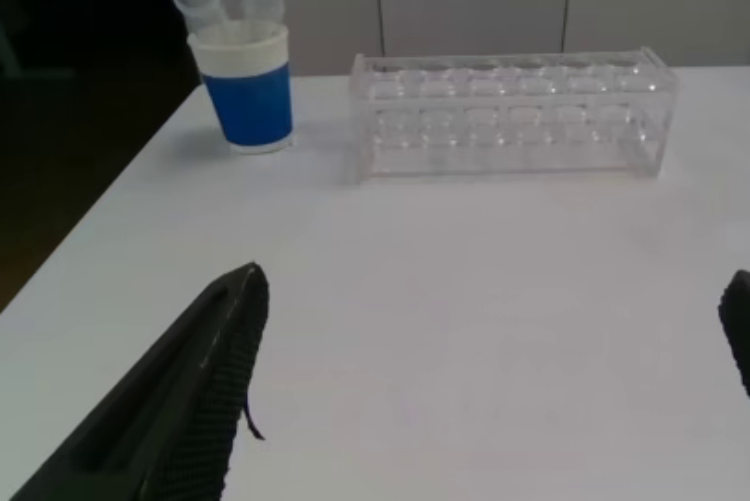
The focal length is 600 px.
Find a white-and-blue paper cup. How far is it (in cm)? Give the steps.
Pixel: (241, 69)
Endpoints: (237, 23), (244, 152)
Size in the image = √((244 - 237)² + (152 - 23)²) = 129 px
Real size ≈ 10.0 cm
Depth = focal length × real size / size in the image = 600 × 10.0 / 129 = 46.5 cm
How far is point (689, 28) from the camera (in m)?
1.133
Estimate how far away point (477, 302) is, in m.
0.352
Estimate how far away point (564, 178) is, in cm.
46.3
